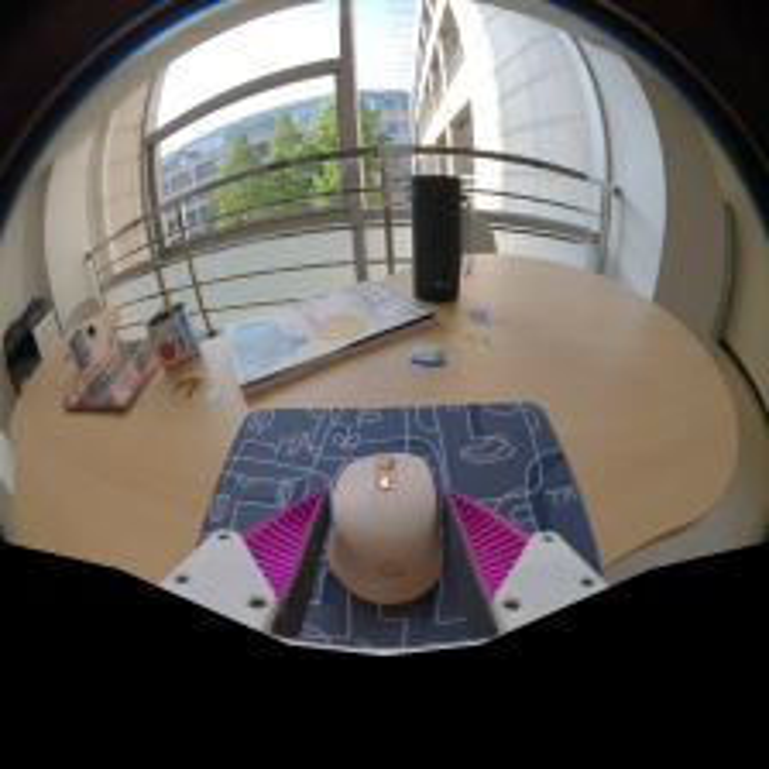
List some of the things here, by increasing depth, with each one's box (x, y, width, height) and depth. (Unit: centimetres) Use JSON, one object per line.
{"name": "dark blue mouse pad", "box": [199, 402, 402, 247], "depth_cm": 23.7}
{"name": "mug", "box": [148, 302, 55, 69], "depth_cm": 33.2}
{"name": "blue sticker", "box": [409, 343, 41, 24], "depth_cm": 37.2}
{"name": "yellow sticker", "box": [450, 333, 41, 21], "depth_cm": 38.8}
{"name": "white book", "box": [223, 282, 213, 113], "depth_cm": 39.3}
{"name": "black cylindrical speaker", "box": [412, 175, 51, 127], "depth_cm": 44.2}

